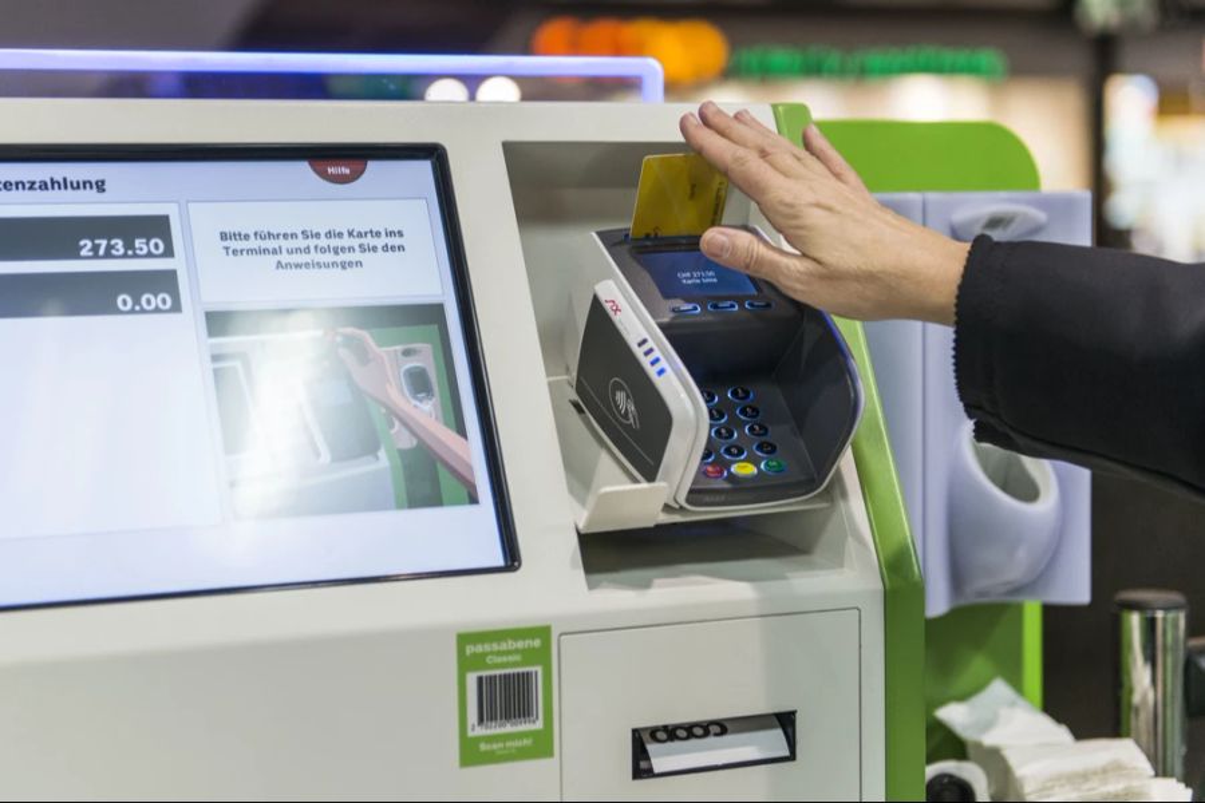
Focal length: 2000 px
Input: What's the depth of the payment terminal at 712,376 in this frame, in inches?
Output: About 44.8 in.
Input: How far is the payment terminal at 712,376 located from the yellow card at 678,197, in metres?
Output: About 0.109 m.
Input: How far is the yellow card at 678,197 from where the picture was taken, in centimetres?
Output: About 116.4 cm.
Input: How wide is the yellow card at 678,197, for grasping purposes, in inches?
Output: About 2.3 in.
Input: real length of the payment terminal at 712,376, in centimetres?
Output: About 18.6 cm.
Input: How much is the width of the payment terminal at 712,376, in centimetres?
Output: About 12.9 cm.
